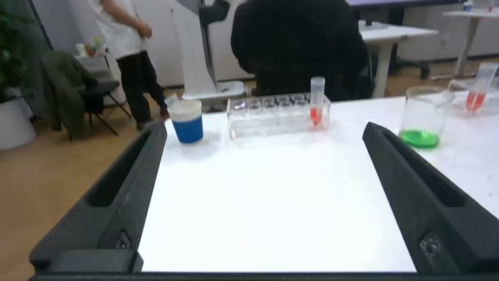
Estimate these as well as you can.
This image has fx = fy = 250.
Q: How wide do my fingers need to spread to hold the blue-and-white cup at column 185, row 112? Tell me briefly.
A: Around 7cm across.
Q: Can u tell how long the blue-and-white cup at column 185, row 112 is
Tell me briefly.
A: It comes to about 11cm.
Q: Please report the distance between the lens and the blue-and-white cup at column 185, row 112. Tell me briefly.
A: It's about 54cm away.
